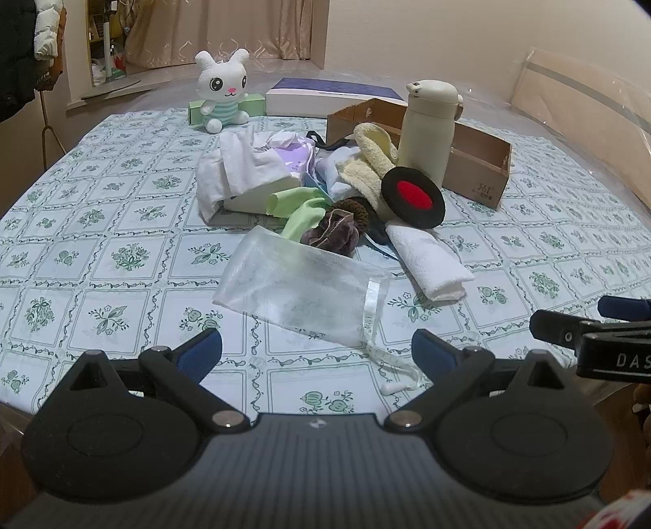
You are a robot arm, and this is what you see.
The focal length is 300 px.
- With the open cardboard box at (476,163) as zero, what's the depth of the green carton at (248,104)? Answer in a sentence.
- In this image, the green carton at (248,104) is behind the open cardboard box at (476,163) by roughly 0.248 meters.
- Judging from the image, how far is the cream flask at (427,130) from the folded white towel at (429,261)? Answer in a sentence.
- The actual distance between the cream flask at (427,130) and the folded white towel at (429,261) is close to 0.154 meters.
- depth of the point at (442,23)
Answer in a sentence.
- From where the picture was taken, the point at (442,23) is about 1.138 meters away.
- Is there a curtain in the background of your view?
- Yes, a beige curtain hangs at the back.
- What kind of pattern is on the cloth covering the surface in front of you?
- green leaves and flowers in squares
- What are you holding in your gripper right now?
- nothing
